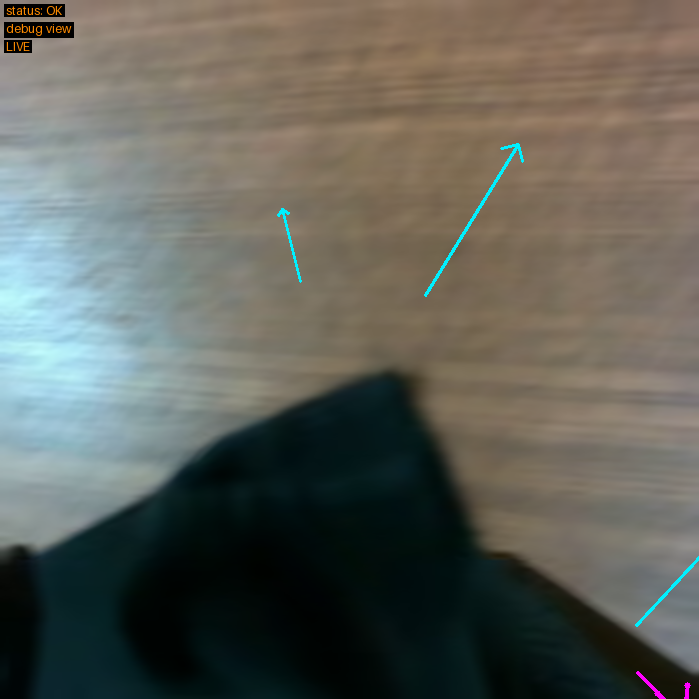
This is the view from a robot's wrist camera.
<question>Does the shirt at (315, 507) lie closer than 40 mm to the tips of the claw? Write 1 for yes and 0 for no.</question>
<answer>1</answer>
